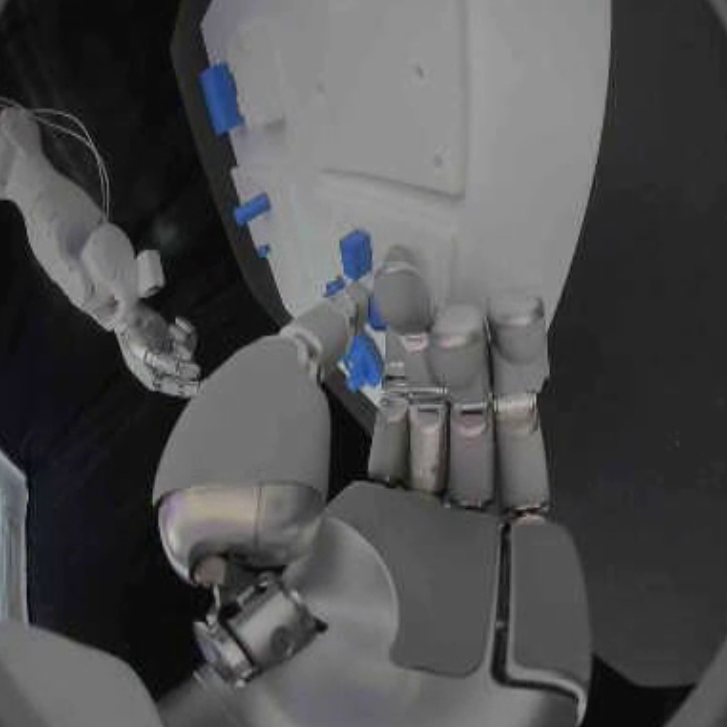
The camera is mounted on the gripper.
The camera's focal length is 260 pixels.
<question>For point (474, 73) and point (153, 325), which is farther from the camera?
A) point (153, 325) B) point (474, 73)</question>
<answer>A) point (153, 325)</answer>
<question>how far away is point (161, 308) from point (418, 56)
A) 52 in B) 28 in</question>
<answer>A) 52 in</answer>
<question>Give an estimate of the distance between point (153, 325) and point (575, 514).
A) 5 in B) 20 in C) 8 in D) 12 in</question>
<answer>B) 20 in</answer>
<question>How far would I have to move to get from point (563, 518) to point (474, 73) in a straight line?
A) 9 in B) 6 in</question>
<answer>A) 9 in</answer>
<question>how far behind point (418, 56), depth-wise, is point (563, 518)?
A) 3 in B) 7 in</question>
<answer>A) 3 in</answer>
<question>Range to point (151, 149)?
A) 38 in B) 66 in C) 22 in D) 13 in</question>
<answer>C) 22 in</answer>
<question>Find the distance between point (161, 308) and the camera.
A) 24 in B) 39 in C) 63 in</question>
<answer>B) 39 in</answer>
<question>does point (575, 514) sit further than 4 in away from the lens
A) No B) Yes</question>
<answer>B) Yes</answer>
